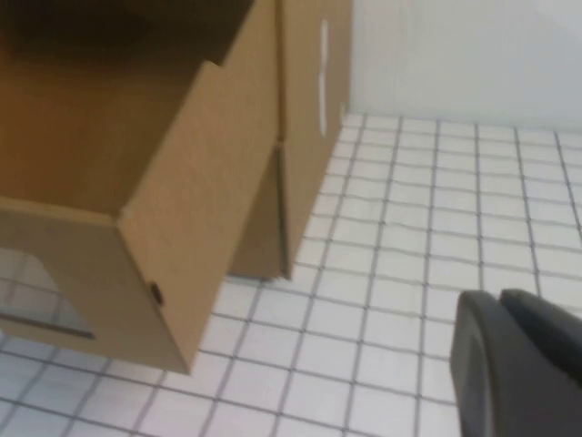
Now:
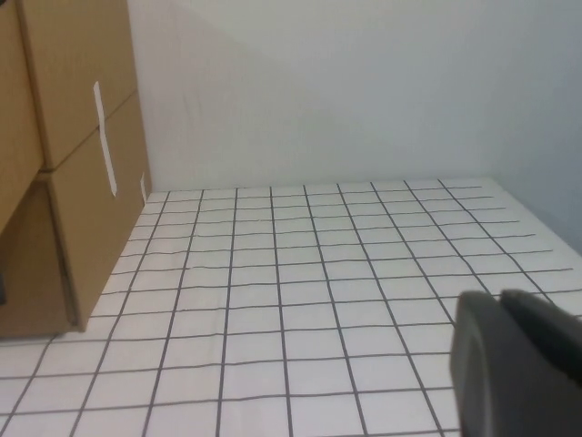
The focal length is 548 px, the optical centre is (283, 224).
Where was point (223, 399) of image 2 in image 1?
[421, 396]
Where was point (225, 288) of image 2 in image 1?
[422, 256]
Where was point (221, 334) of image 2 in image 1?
[418, 318]
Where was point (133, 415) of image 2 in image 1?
[336, 389]
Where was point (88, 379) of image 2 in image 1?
[295, 337]
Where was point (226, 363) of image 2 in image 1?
[424, 354]
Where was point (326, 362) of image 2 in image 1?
hidden
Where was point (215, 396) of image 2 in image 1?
[412, 390]
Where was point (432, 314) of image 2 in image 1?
out of view
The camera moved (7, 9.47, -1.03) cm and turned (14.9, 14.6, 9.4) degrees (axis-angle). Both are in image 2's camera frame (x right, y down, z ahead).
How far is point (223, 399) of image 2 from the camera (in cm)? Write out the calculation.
In image 1: (421, 396)
Lens distortion: small
Corrected for the turn = (421, 396) rotated by (-14.9, -14.6, -9.4) degrees = (326, 543)
Disparity in y = 543 - 399 = 144 px
Pixels from centre = 543 - 224 = 319 px
Depth = (focal length * move down - pixels from centre * move ahead) / disparity = (548 * 9.47 - 319 * (-1.03)) / 144 = (5189.56 - (-328.57)) / 144 = 5518.13 / 144 = 38.3 cm
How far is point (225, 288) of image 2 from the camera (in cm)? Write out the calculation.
In image 1: (422, 256)
Lens distortion: small
Corrected for the turn = (422, 256) rotated by (-14.9, -14.6, -9.4) degrees = (298, 389)
Disparity in y = 389 - 288 = 101 px
Pixels from centre = 389 - 224 = 165 px
Depth = (focal length * move down - pixels from centre * move ahead) / disparity = (548 * 9.47 - 165 * (-1.03)) / 101 = (5189.56 - (-169.95)) / 101 = 5359.51 / 101 = 53.1 cm
